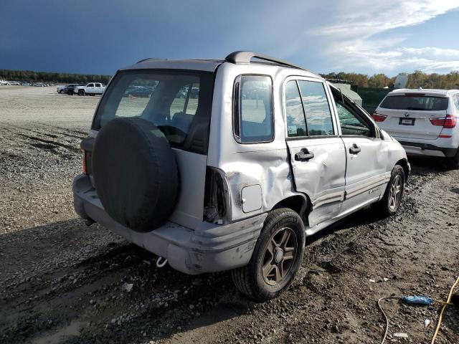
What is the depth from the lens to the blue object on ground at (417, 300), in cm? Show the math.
Edge pixels: (401, 299), (433, 301)
True size across the line of sight ≈ 28.0 cm
Size in pixels = √((433 − 401)² + (301 − 299)²) = 32 px
Focal length ≈ 360 px
Depth = focal length × true size ÷ size in pixels = 360 × 28.0 ÷ 32 = 315.0 cm
